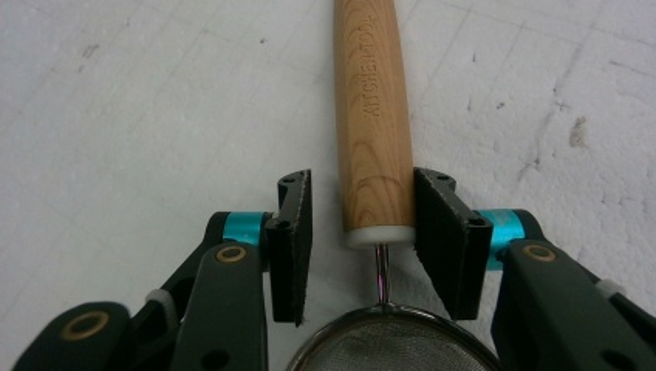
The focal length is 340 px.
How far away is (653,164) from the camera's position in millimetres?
100

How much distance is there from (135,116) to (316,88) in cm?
7.6

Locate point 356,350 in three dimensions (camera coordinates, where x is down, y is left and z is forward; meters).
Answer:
(0.049, -0.009, 0.100)

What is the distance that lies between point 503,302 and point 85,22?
20.2 centimetres

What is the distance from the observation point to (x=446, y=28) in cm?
12.4

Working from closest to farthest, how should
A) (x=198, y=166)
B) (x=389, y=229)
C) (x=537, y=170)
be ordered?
(x=389, y=229), (x=537, y=170), (x=198, y=166)

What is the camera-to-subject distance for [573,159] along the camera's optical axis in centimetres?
10.4

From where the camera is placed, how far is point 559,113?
0.109m

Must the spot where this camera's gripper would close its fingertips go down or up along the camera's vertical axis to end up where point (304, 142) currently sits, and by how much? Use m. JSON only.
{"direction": "up", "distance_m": 0.022}

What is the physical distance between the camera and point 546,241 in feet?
0.230

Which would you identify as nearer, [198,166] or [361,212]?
[361,212]

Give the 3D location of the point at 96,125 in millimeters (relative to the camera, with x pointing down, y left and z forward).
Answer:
(-25, 97, 140)

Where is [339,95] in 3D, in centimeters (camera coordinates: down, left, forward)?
(-2.6, -0.3, 9.6)

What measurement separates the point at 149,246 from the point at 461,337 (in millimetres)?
108

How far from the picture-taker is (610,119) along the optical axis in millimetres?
106

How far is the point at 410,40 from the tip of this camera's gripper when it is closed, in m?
0.066

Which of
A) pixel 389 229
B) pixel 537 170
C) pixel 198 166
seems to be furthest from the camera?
pixel 198 166

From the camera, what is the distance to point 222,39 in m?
0.141

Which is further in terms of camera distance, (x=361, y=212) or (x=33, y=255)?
(x=33, y=255)

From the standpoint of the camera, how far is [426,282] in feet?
0.335

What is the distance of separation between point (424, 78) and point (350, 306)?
8.3 cm

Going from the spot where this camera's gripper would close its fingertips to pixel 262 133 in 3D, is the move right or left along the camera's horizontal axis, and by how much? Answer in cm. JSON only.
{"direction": "left", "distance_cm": 3.3}

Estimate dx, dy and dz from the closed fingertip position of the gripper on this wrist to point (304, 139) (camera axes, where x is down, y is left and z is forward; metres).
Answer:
(-0.023, 0.017, 0.010)

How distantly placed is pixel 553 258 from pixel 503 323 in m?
0.016

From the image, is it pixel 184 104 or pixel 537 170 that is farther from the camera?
pixel 184 104

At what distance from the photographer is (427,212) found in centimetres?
8.0
